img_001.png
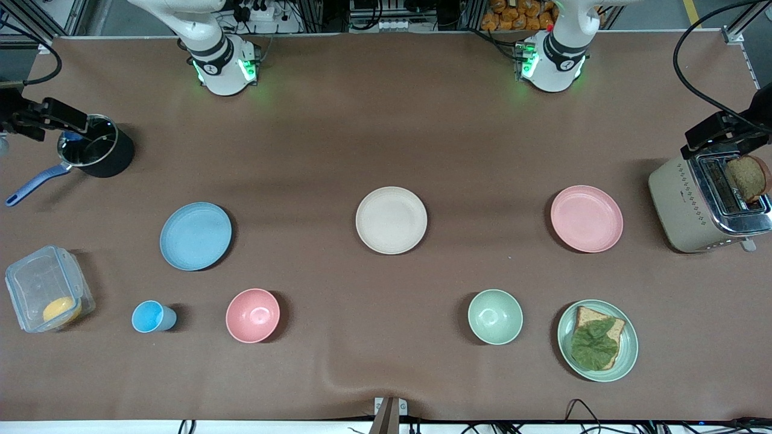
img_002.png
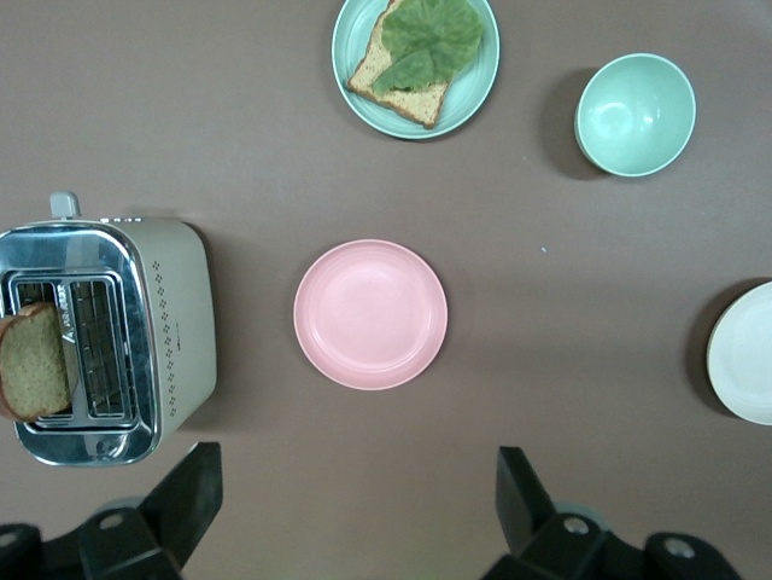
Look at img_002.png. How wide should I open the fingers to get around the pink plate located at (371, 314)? 0.202 m
